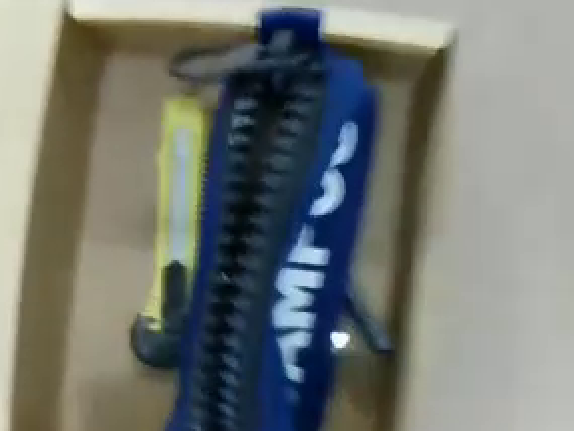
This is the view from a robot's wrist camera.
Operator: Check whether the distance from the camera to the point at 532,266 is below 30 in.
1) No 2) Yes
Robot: 2) Yes
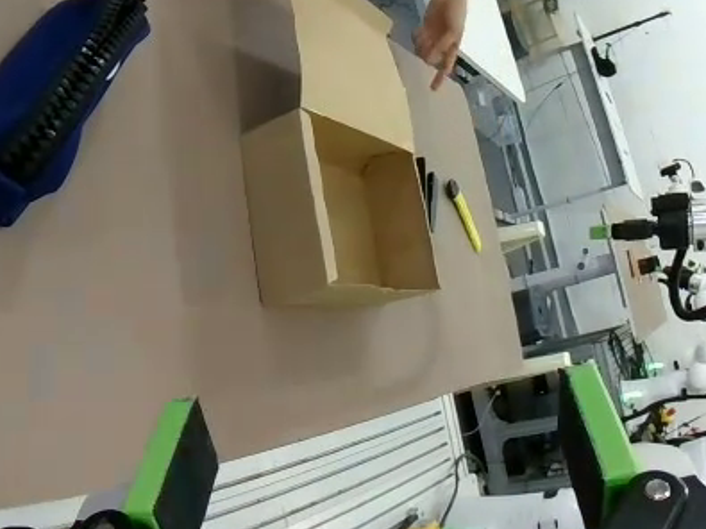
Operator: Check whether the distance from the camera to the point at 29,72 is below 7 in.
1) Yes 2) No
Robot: 2) No
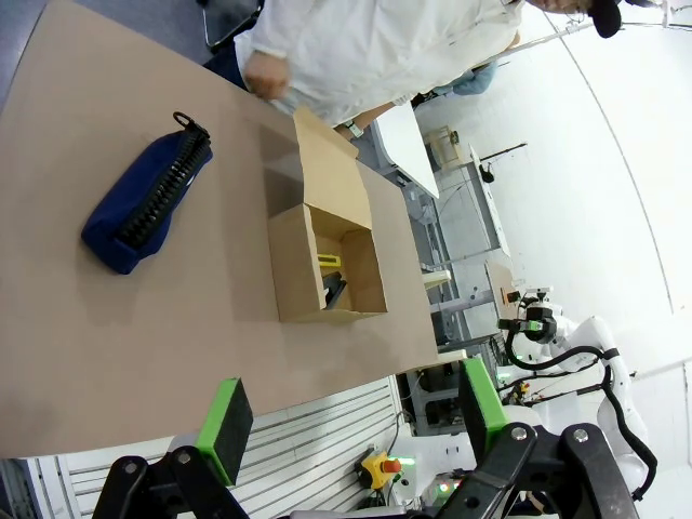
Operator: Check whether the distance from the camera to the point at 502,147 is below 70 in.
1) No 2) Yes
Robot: 1) No
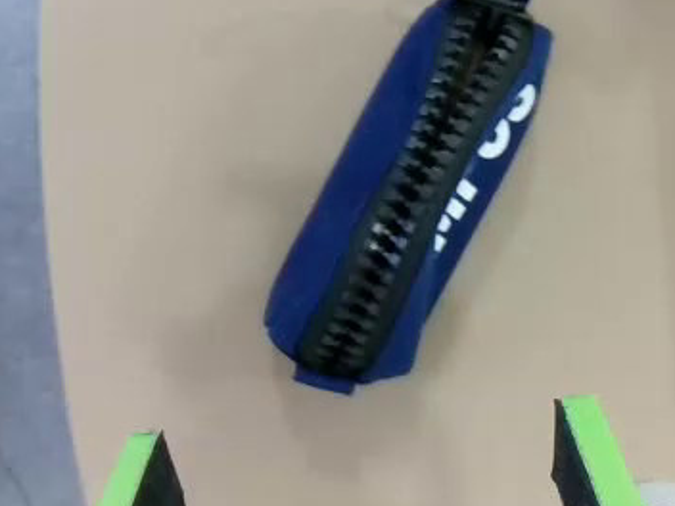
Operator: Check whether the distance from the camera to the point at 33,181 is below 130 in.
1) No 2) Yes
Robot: 2) Yes
